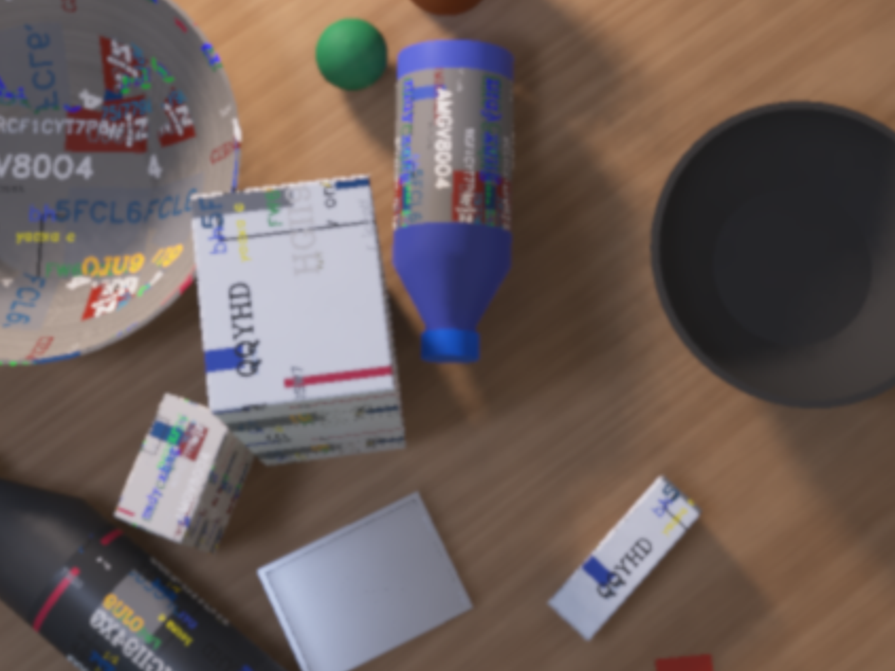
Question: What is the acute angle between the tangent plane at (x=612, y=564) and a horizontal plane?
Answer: 0 degrees

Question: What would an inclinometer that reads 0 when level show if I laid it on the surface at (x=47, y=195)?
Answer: 0 degrees

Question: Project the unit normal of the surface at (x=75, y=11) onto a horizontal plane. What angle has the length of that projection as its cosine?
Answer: 33 degrees

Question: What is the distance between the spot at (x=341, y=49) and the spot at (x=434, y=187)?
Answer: 9.7 centimeters

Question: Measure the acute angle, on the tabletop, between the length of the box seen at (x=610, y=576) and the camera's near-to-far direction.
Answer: 42 degrees

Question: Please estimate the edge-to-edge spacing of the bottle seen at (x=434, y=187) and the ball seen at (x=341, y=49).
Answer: 0.7 centimeters

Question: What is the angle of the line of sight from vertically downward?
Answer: 9 degrees

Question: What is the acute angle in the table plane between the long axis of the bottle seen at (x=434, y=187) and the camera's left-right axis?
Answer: 89 degrees

